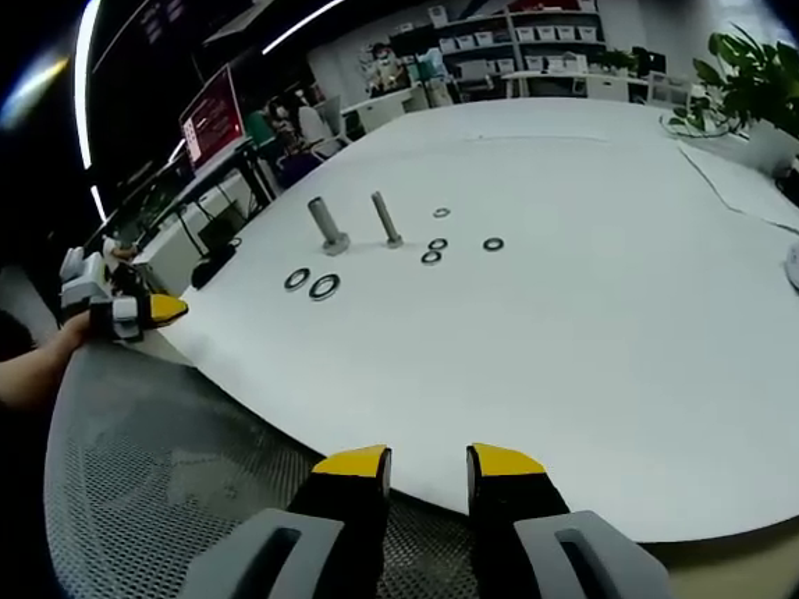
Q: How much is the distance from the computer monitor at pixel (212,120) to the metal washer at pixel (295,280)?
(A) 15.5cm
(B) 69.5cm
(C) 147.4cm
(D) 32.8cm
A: (B)
